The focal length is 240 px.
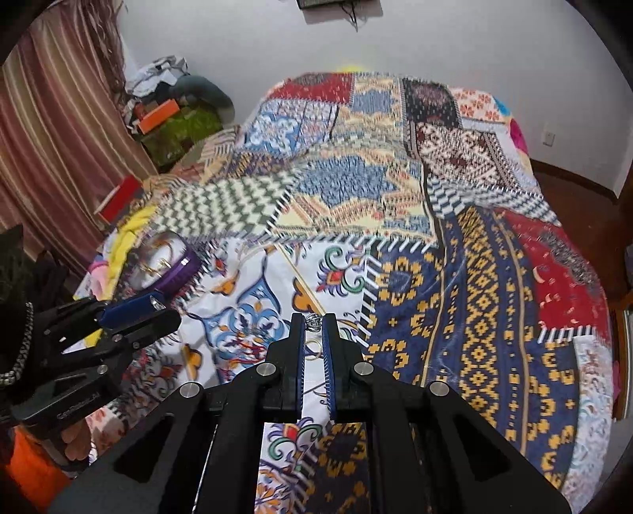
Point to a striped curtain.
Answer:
(48, 131)

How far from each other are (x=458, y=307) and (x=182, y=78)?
1768mm

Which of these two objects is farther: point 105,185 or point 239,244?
point 105,185

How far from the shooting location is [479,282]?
0.146 metres

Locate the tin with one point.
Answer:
(174, 269)

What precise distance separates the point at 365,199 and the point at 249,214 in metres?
0.137

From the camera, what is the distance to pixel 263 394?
0.064m

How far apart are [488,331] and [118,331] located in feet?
0.773

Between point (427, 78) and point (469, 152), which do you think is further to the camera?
point (427, 78)

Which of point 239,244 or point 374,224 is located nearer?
point 374,224

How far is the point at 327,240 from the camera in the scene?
0.737ft

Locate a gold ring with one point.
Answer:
[313, 350]

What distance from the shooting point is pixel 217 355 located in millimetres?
206

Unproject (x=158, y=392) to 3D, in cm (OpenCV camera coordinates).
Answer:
(-15.2, 13.3, 18.7)

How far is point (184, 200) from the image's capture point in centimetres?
36.0

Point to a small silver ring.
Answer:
(315,321)

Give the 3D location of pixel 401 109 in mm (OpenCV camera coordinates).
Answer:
(223, -363, 471)

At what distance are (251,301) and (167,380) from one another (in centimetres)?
12.3

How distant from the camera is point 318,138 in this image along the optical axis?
1.689 feet

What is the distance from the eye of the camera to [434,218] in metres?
0.240

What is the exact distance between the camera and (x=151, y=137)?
1240 millimetres
